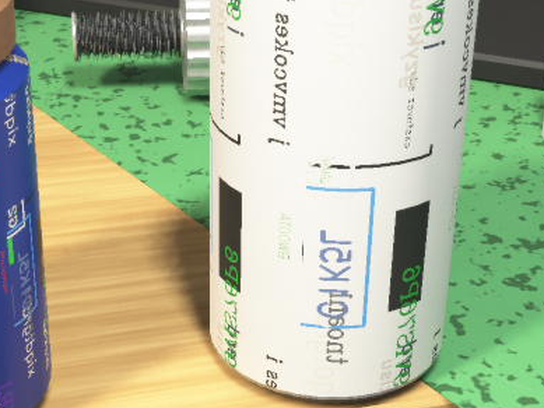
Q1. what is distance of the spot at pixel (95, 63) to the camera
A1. Roughly 21.9 in.

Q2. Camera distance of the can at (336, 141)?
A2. Roughly 12.3 in.

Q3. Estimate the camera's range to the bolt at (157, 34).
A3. Roughly 20.2 in.

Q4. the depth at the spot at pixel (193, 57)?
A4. Roughly 19.7 in.

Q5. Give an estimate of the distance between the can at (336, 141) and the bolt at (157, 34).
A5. Roughly 8.5 in.

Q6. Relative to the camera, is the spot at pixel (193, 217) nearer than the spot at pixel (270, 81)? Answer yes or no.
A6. No.

